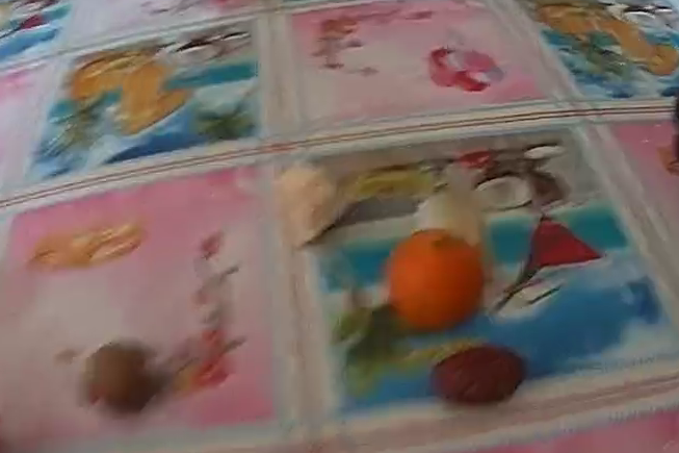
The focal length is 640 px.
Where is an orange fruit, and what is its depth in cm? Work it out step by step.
Pixel: (432, 275)
Endpoints: (435, 229), (435, 330)
Size in the image = 330 - 229 = 101 px
Actual size ≈ 3.3 cm
Distance = focal length * actual size / size in the image = 640 * 3.3 / 101 = 20.9 cm
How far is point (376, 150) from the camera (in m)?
0.279
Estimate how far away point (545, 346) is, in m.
0.216
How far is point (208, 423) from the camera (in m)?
0.201
